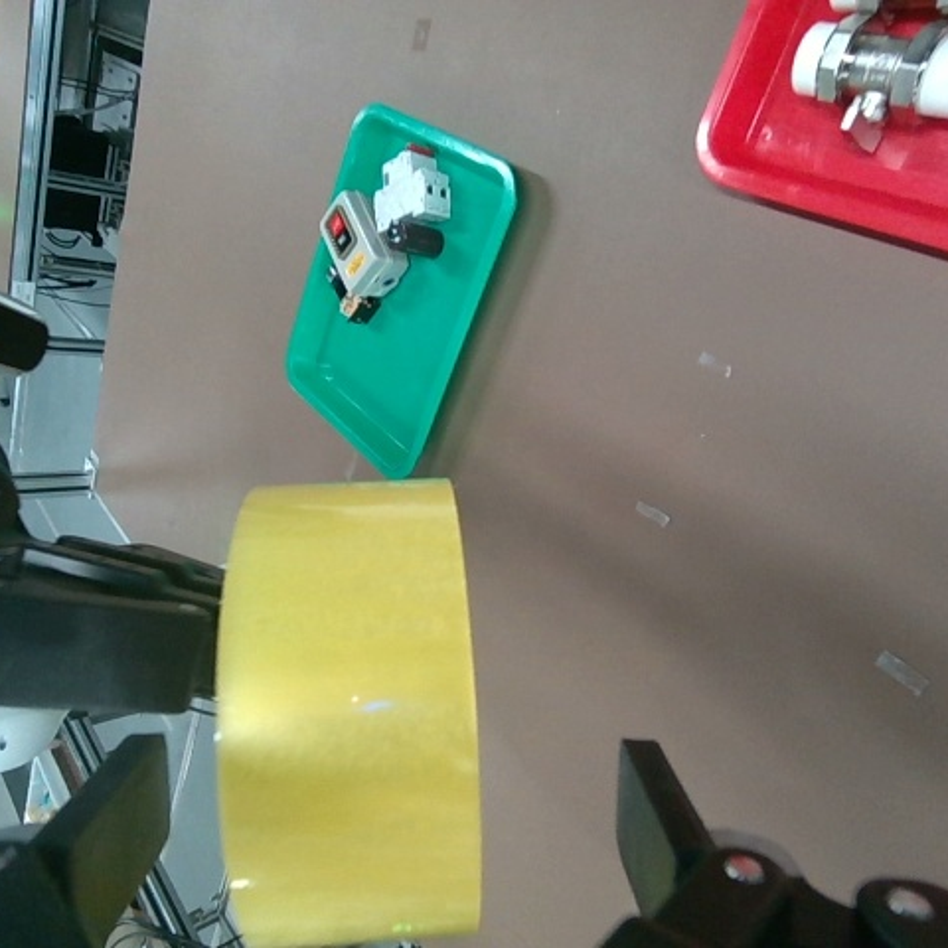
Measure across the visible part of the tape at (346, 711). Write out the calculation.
True size ~ 5.1 cm
Edge pixels: (217, 721), (477, 708)
Apparent size = sqrt((477 - 217)**2 + (721 - 708)**2) = 260 px
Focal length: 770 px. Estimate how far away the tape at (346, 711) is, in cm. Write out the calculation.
Distance = focal length * true size / apparent size = 770 * 5.1 / 260 = 15.1 cm
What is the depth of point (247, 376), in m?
1.06
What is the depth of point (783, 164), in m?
0.52
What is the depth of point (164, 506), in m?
1.28
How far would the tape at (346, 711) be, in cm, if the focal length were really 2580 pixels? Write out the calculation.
Distance = focal length * true size / apparent size = 2580 * 5.1 / 260 = 50.6 cm
